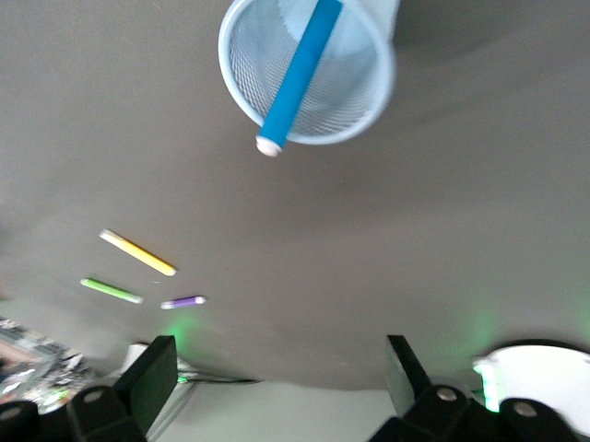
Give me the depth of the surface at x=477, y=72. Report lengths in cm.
25.3
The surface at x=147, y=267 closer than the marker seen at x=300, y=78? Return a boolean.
False
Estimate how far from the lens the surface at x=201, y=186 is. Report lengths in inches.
17.0
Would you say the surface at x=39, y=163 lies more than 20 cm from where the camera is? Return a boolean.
True
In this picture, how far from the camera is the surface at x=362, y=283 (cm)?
50.6
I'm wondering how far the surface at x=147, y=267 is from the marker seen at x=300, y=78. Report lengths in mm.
557
